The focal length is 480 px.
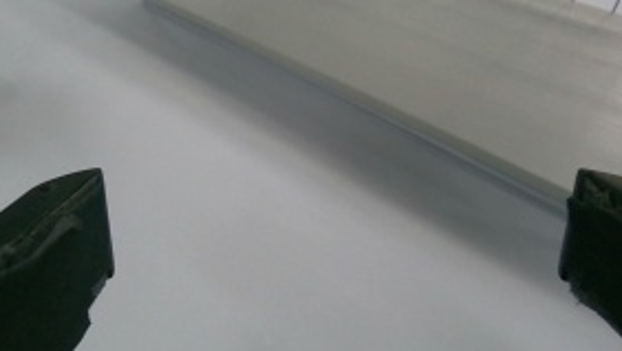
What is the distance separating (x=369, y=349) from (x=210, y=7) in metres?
0.262

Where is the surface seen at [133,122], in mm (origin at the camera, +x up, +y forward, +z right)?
(34, 299, -113)

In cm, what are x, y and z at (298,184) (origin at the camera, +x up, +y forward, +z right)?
(-0.5, 25.9, -0.7)

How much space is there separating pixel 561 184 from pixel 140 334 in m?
0.206

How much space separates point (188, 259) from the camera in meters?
0.237

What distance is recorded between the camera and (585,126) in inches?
9.82

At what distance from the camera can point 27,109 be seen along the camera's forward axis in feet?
1.028

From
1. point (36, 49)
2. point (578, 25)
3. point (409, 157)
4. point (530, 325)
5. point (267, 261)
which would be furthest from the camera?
point (36, 49)

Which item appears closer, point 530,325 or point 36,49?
point 530,325

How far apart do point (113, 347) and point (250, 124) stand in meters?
0.143

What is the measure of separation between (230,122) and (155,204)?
0.227ft

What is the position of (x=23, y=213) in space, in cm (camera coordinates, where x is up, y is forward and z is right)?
(-0.6, 7.1, -4.4)

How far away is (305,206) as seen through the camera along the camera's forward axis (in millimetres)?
250

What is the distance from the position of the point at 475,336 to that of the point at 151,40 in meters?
0.293

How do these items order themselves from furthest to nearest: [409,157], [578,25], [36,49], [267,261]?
[36,49] > [578,25] > [409,157] > [267,261]

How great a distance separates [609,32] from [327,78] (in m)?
0.175

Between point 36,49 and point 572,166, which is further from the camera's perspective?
point 36,49

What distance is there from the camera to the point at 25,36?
0.367 metres

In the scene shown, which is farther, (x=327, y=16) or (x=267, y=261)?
(x=327, y=16)

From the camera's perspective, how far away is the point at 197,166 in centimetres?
27.3

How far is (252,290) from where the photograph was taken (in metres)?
0.224

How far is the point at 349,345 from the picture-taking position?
0.672ft

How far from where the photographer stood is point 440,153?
26.5cm
